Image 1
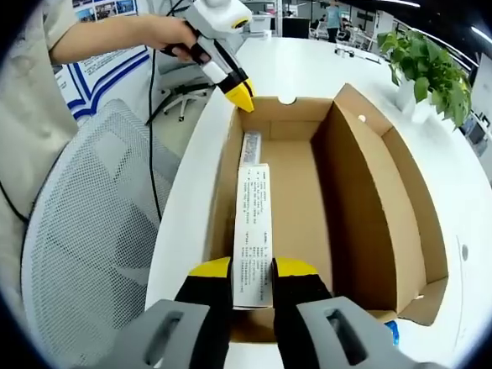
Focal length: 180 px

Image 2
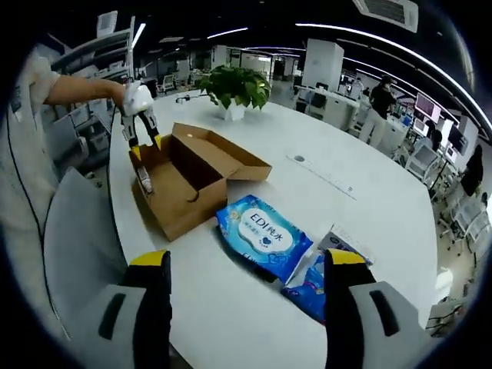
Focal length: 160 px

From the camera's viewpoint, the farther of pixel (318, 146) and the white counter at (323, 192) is pixel (318, 146).
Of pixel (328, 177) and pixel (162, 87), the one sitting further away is pixel (162, 87).
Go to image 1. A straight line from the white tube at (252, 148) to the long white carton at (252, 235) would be 0.166 metres long.
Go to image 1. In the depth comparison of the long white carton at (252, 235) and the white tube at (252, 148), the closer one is the long white carton.
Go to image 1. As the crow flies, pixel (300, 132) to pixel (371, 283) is 0.250 metres.
